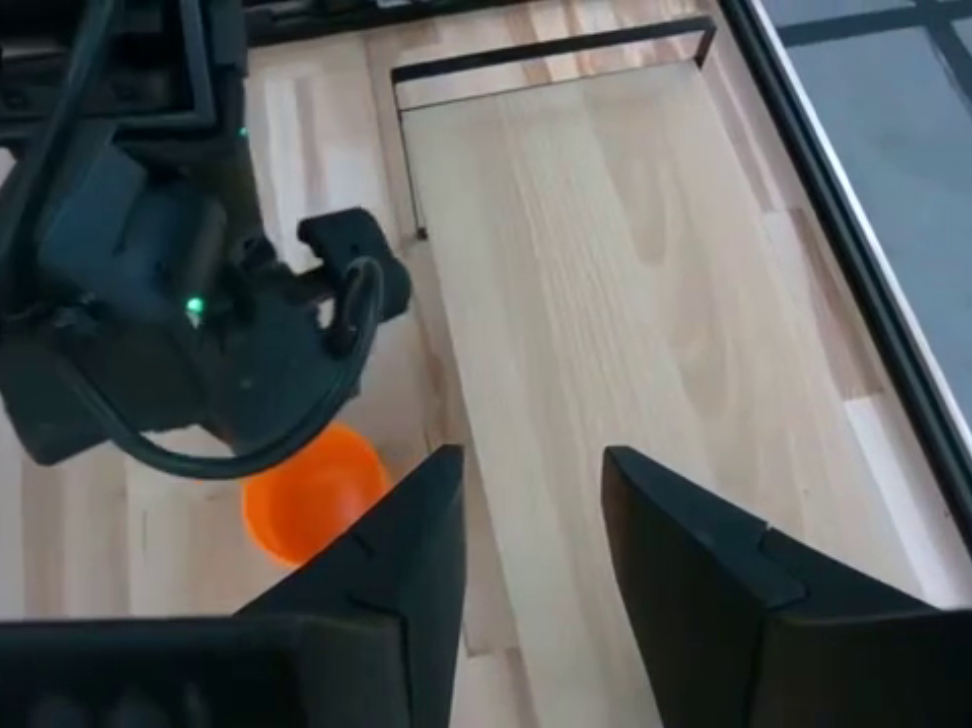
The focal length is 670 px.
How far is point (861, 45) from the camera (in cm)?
174.2
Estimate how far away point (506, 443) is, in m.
0.34
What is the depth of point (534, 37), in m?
0.64
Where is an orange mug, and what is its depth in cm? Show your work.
Position in the image: (309, 497)
Opposite edges: (252, 538), (372, 448)
Apparent size = √((372 − 252)² + (538 − 448)²) = 150 px
True size ≈ 9.5 cm
Depth = focal length × true size ÷ apparent size = 670 × 9.5 ÷ 150 = 42.4 cm
